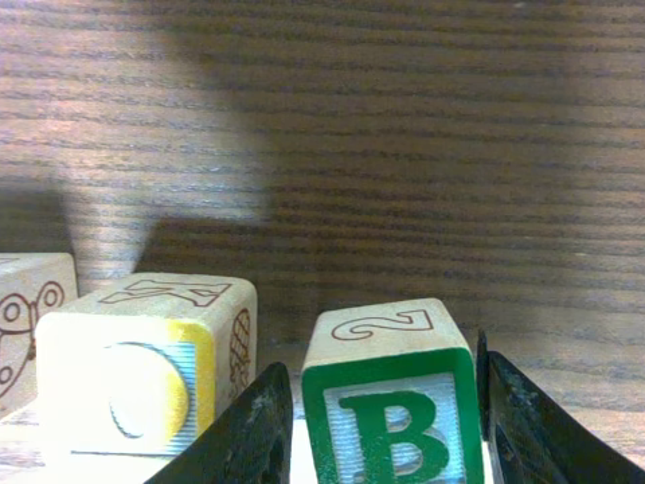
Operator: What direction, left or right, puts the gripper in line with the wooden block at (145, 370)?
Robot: Left.
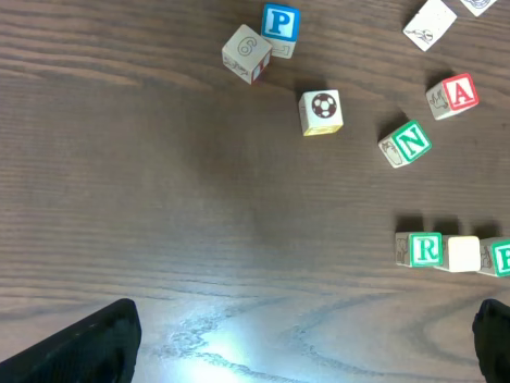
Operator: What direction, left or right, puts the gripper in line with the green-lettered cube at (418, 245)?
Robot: Right.
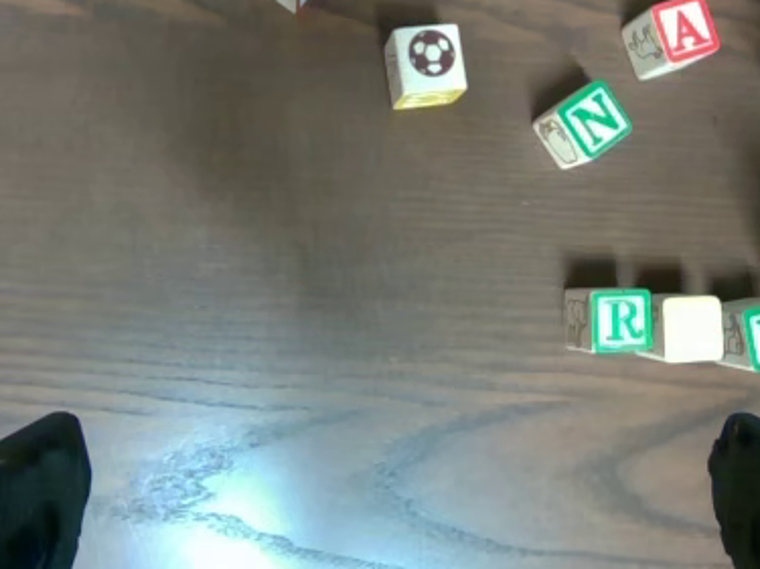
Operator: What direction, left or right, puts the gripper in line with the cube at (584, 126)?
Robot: Right.
